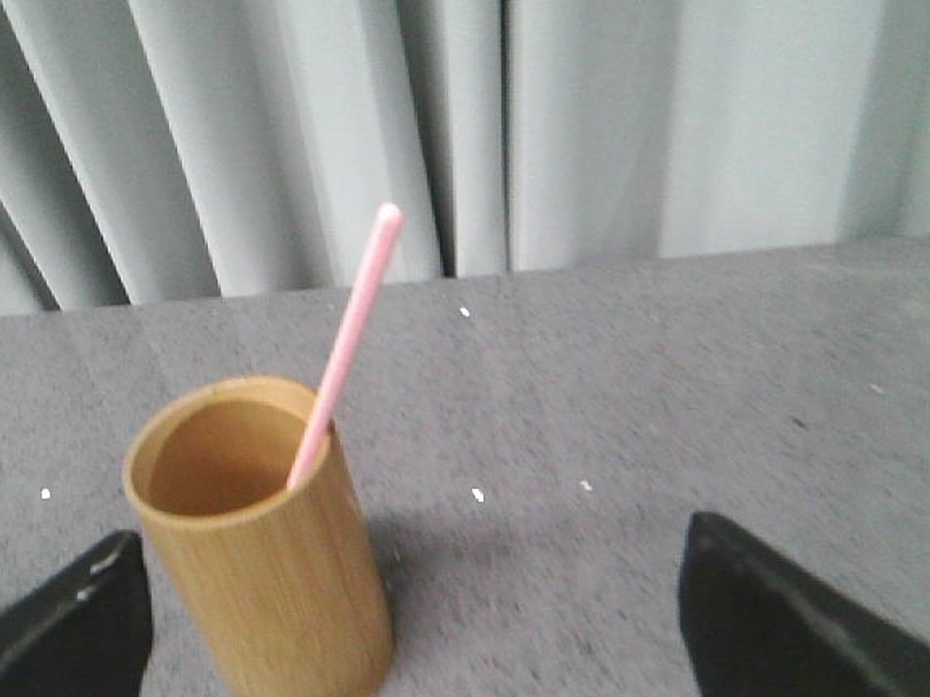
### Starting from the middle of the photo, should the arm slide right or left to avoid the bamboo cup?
Right.

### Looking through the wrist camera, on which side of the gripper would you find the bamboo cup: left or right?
Left.

